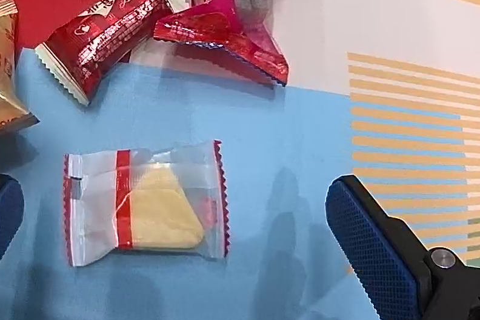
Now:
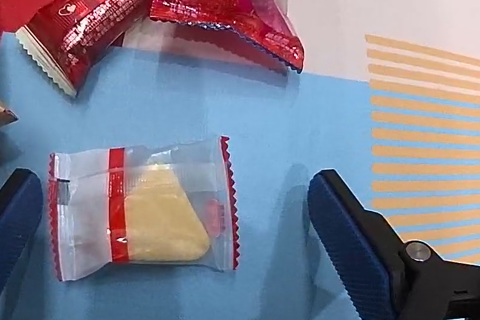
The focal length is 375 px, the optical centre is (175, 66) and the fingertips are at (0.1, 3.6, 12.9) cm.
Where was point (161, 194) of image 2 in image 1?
[161, 190]
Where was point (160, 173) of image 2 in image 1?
[161, 171]
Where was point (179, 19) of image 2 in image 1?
[178, 39]
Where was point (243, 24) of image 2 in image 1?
[234, 44]
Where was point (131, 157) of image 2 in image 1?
[136, 158]
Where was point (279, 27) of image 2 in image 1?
[267, 46]
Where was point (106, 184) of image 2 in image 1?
[114, 180]
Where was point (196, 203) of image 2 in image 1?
[191, 198]
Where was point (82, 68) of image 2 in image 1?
[94, 81]
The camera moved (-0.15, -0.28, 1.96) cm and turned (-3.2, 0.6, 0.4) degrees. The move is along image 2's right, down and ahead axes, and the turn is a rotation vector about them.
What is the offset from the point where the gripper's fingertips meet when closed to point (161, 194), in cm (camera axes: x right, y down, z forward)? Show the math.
Same point in image 1: (161, 190)
Lens distortion: small
Without the rotation = (161, 190) rotated by (3.2, -0.6, -0.4) degrees = (158, 167)
Disparity in y = 167 - 194 = -27 px
Pixels from centre = 167 - 66 = 101 px
Depth = (focal length * move down - pixels from centre * move ahead) / disparity = (375 * (-0.28) - 101 * 1.96) / (-27) = (-105 - 197.96) / (-27) = -302.96 / (-27) = 11.2 cm
Right of the camera ≈ -0.4 cm
Down from the camera ≈ 4.0 cm
From the fingertips = (right, down, depth) - fingertips = (-0.4, 4.0, 11.2) - (0.1, 3.6, 12.9) = (-0.5, 0.4, -1.7) cm
If I closed now, would that point be between the fingertips? yes
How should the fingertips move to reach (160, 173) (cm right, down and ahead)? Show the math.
Same point in image 1: (161, 171)
Lens distortion: small
Without the rotation = (161, 171) rotated by (3.2, -0.6, -0.4) degrees = (158, 149)
Disparity in y = 149 - 173 = -24 px
Pixels from centre = 149 - 66 = 83 px
Depth = (focal length * move down - pixels from centre * move ahead) / disparity = (375 * (-0.28) - 83 * 1.96) / (-24) = (-105 - 162.68) / (-24) = -267.68 / (-24) = 11.2 cm
Right of the camera = (x - centre x) * depth / focal length = (160 - 175) * 11.2 / 375 = -0.4 cm
Down from the camera = (y - centre y) * depth / focal length = (173 - 66) * 11.2 / 375 = 3.2 cm
From the fingertips = (right, down, depth) - fingertips = (-0.4, 3.2, 11.2) - (0.1, 3.6, 12.9) = (-0.5, -0.4, -1.7) cm
If I closed now, would that point be between the fingertips? yes
